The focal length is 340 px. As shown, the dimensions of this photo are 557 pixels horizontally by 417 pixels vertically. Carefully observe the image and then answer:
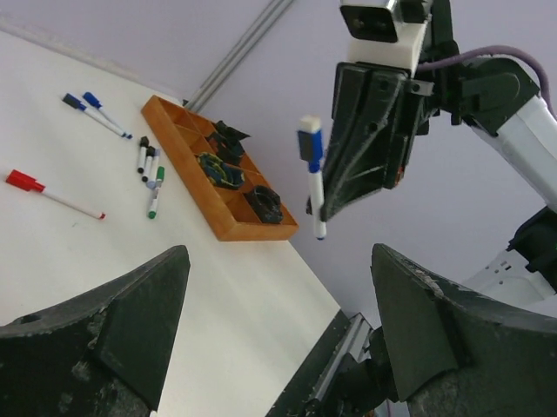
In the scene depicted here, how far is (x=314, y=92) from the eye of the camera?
2.835ft

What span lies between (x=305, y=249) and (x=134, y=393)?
80.1 cm

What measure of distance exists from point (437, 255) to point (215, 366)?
0.57 meters

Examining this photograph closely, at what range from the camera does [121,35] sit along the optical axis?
68.4 centimetres

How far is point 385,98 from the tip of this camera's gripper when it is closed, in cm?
16.8

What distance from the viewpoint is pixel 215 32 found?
0.84 metres

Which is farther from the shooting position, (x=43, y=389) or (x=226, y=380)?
(x=226, y=380)

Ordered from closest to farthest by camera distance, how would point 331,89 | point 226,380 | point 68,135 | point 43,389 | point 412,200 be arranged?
point 43,389 < point 226,380 < point 68,135 < point 412,200 < point 331,89

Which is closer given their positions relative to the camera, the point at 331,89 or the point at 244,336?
the point at 244,336

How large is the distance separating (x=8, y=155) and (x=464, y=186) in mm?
800

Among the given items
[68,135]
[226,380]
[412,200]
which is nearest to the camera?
[226,380]

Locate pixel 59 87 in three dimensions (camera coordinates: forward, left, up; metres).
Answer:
(0.550, 0.367, 0.198)

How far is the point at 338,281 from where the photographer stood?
85.9cm

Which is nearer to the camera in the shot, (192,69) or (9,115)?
(9,115)

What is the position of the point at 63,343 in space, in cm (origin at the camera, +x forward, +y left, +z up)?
(6.3, 4.2, -2.6)

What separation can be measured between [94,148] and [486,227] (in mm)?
771

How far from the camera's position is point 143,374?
0.10 m

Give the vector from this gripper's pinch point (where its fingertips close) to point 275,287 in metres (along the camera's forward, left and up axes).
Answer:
(0.484, 0.013, -0.129)

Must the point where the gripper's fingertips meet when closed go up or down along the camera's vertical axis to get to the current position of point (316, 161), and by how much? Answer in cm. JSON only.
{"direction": "up", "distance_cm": 5.1}

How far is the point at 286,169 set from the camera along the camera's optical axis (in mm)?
899

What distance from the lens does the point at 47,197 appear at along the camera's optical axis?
1.259 feet

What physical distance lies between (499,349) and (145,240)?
458mm

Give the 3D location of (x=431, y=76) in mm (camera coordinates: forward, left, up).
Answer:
(328, -144, 128)

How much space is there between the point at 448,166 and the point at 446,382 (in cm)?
76.4

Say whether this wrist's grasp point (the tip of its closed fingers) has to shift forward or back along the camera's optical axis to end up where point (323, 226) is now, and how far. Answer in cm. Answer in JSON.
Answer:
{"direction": "forward", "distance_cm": 12.5}

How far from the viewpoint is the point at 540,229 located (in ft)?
1.43

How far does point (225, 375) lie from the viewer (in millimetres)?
402
